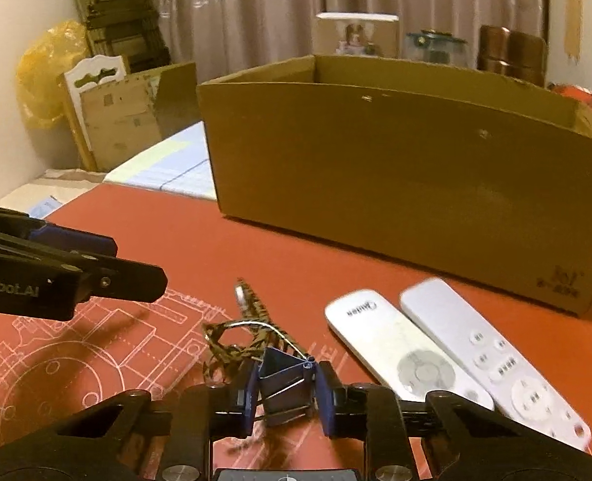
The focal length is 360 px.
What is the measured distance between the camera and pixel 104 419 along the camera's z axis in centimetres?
7.0

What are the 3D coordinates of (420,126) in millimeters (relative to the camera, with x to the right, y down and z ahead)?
(76, -72, 208)

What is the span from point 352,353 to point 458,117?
15.5cm

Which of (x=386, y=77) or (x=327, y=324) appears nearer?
(x=327, y=324)

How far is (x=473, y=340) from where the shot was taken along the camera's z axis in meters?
0.183

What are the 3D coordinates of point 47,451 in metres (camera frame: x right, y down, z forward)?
(-0.048, 0.039, 0.049)

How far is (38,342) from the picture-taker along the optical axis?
0.709 ft

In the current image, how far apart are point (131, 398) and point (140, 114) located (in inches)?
48.23

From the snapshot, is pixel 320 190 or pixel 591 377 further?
pixel 320 190

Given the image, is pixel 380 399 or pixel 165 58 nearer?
pixel 380 399

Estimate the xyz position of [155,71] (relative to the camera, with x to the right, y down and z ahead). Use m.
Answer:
(-0.471, -0.591, 1.089)

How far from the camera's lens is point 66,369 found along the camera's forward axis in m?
0.197

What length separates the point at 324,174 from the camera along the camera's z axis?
0.870ft

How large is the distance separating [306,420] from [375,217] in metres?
0.153

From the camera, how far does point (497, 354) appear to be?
0.571 feet

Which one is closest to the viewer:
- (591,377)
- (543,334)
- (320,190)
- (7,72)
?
(591,377)

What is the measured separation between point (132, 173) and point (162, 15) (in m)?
1.730

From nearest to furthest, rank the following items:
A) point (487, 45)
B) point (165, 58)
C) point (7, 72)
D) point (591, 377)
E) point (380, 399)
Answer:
point (380, 399), point (591, 377), point (487, 45), point (7, 72), point (165, 58)

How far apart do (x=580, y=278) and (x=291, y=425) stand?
216 millimetres

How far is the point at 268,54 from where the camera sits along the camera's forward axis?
1.537 metres

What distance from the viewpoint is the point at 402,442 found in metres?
0.064

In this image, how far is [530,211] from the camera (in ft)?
0.646

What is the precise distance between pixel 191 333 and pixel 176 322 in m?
0.016
